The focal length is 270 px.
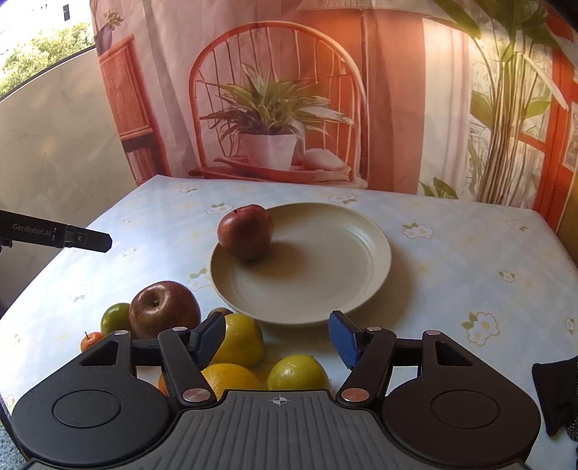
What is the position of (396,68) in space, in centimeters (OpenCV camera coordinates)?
(21.1, -32.5, 35.8)

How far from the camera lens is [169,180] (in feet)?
1.936

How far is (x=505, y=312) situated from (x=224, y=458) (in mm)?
303

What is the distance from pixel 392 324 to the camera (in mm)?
228

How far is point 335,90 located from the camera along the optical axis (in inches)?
16.82

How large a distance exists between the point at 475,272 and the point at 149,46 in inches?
31.18

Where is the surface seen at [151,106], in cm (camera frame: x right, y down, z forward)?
(-33.3, -39.3, 58.8)

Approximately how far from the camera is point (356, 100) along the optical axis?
426 mm

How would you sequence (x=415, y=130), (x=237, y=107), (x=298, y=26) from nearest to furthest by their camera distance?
(x=298, y=26)
(x=415, y=130)
(x=237, y=107)

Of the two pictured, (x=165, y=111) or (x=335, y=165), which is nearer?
(x=335, y=165)

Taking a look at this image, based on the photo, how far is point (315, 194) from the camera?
1.437ft

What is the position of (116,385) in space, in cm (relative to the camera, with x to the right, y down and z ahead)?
(-4.1, 3.4, 5.4)

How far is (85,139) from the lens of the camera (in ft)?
2.533

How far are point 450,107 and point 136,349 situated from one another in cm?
54.9

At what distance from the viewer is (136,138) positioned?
0.675 meters

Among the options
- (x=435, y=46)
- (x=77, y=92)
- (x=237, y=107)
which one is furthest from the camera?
(x=77, y=92)

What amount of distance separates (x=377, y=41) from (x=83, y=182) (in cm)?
108.0

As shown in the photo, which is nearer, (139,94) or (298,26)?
(298,26)

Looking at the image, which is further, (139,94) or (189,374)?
(139,94)

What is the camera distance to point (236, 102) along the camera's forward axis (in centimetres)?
51.6

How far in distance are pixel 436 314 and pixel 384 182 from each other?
1.210 feet

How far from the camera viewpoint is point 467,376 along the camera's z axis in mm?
55

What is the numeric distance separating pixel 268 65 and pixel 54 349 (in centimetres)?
59.0
